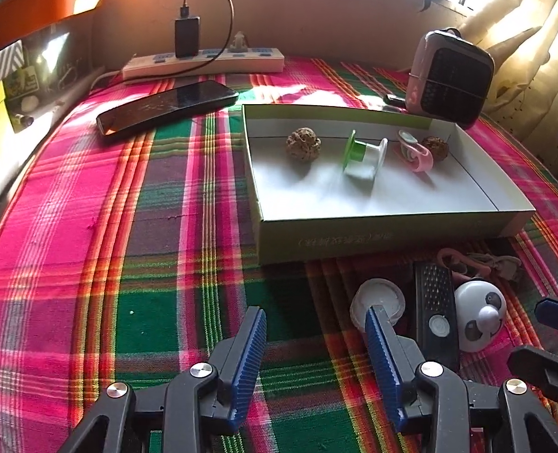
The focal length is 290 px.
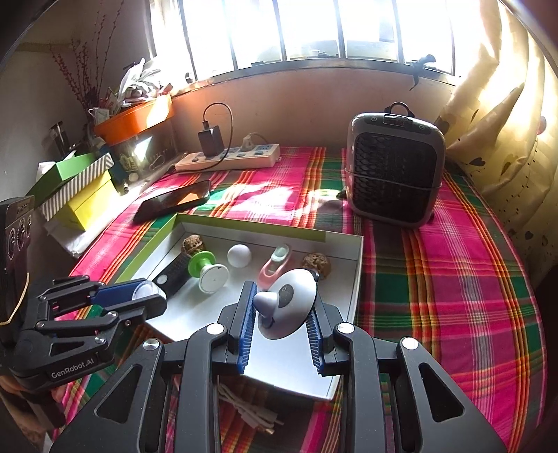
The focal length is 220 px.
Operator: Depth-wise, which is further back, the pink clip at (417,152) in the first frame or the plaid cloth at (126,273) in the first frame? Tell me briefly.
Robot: Farther: the pink clip
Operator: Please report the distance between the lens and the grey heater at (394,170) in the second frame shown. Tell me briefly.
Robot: Roughly 20.1 cm.
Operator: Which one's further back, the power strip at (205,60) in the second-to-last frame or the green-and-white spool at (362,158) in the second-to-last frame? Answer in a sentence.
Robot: The more distant is the power strip.
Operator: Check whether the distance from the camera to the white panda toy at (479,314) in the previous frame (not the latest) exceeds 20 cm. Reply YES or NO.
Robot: NO
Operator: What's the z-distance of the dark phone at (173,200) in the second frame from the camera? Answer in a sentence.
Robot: It's about 35.6 cm away.
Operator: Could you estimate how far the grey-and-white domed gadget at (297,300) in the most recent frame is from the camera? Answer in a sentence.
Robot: I'd say 9.4 cm.
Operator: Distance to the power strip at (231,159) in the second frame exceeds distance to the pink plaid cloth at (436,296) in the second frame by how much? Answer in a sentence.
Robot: My estimate is 26.2 cm.
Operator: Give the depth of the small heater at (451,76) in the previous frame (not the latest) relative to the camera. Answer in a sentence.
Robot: That's 29.4 cm.
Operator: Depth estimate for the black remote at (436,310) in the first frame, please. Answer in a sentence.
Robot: The black remote at (436,310) in the first frame sits about 13.2 cm away.
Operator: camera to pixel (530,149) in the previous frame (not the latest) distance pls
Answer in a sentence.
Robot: I'd estimate 66.0 cm.
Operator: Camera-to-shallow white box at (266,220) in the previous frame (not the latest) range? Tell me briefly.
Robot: Roughly 14.1 cm.
